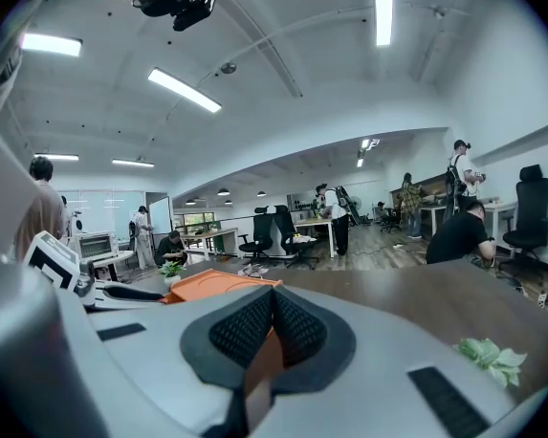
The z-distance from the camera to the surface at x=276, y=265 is 2.67 m.
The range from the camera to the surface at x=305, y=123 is 2.54 m.
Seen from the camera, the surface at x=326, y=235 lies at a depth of 4.46 m.
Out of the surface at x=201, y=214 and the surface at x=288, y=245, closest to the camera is the surface at x=288, y=245.
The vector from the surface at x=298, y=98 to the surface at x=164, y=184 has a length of 5.24 m.
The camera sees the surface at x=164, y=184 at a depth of 4.62 m.
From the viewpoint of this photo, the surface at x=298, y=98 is 2.50 m away.
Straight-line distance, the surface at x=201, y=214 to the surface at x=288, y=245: 4.45 m.
